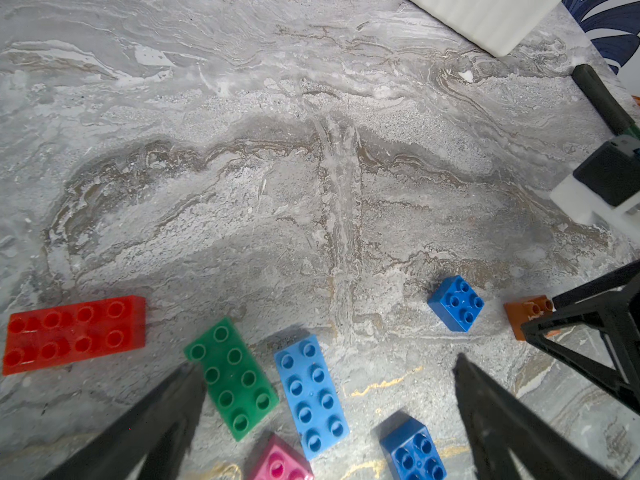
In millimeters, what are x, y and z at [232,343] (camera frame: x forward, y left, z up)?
(183, 58, -63)

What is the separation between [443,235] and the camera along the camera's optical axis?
0.845 feet

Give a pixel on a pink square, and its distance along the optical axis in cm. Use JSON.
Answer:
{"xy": [279, 462], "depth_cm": 16.9}

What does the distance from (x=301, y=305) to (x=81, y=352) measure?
0.443 feet

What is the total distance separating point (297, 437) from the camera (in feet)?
0.640

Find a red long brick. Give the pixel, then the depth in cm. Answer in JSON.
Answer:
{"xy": [73, 334], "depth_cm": 17.2}

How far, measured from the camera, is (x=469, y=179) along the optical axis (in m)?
0.282

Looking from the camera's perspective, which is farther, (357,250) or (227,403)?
(357,250)

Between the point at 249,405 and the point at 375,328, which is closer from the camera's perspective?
the point at 249,405

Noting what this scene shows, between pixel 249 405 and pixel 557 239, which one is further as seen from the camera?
pixel 557 239

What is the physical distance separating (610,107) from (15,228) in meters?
0.648

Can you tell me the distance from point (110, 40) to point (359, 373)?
0.349 meters

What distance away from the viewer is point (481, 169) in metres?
0.289

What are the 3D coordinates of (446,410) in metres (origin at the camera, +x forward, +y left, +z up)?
(0.217, -0.101, -0.127)

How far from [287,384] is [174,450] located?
4.13 inches

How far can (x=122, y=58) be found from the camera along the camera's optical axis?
0.242 m

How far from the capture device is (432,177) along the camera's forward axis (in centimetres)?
27.3

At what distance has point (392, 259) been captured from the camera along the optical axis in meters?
0.241

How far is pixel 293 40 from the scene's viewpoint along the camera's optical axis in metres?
0.286
